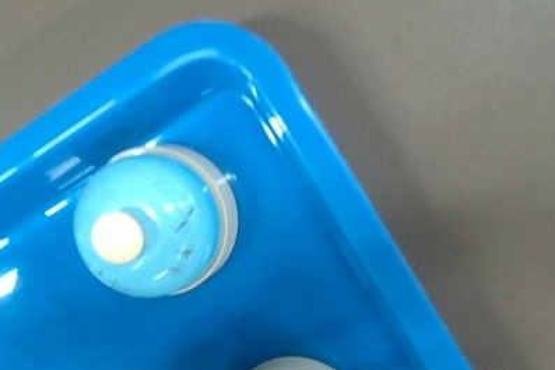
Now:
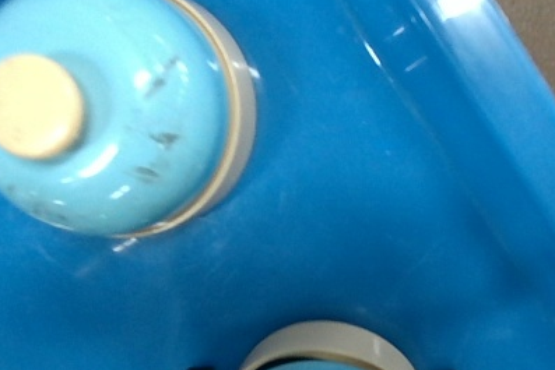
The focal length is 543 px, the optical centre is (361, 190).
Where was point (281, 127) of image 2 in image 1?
[252, 231]
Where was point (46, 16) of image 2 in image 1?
[125, 186]
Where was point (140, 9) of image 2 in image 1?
[174, 181]
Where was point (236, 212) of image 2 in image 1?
[223, 279]
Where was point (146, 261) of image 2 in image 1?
[167, 304]
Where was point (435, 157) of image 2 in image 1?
[341, 255]
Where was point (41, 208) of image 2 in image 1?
[115, 284]
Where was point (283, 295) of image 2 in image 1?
[249, 329]
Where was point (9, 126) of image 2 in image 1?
[106, 247]
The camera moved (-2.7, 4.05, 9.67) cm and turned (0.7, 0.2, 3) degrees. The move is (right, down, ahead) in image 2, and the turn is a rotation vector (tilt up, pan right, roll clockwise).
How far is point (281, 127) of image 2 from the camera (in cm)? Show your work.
Same point in image 1: (252, 231)
Lens distortion: small
Corrected for the turn = (252, 231) rotated by (-0.7, -0.2, -3) degrees = (252, 243)
Shift in y = 243 - 127 = 116 px
Pixels from centre = 243 - 190 = 53 px
Depth = (focal length * move down - pixels from centre * move ahead) / shift = (543 * 4.05 - 53 * 9.67) / 116 = (2199.15 - 512.51) / 116 = 1686.64 / 116 = 14.5 cm
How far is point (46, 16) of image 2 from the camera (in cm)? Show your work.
Same point in image 1: (125, 186)
Lens distortion: small
Corrected for the turn = (125, 186) rotated by (-0.7, -0.2, -3) degrees = (123, 205)
Shift in y = 205 - 16 = 189 px
Pixels from centre = 205 - 190 = 15 px
Depth = (focal length * move down - pixels from centre * move ahead) / shift = (543 * 4.05 - 15 * 9.67) / 189 = (2199.15 - 145.05) / 189 = 2054.1 / 189 = 10.9 cm
